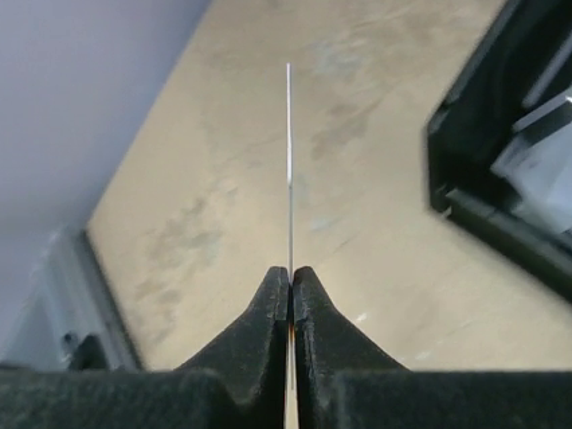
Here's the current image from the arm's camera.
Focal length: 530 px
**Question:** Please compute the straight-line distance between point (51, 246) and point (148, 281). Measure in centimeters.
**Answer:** approx. 25.6 centimeters

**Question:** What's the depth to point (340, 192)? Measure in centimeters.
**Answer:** approx. 42.0 centimeters

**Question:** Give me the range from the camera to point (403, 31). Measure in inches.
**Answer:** approx. 16.2 inches

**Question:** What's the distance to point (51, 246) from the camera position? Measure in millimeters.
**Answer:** approx. 757 millimeters

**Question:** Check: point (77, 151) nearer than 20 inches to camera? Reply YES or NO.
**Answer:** NO

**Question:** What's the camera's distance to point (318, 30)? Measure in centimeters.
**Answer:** approx. 47.9 centimeters

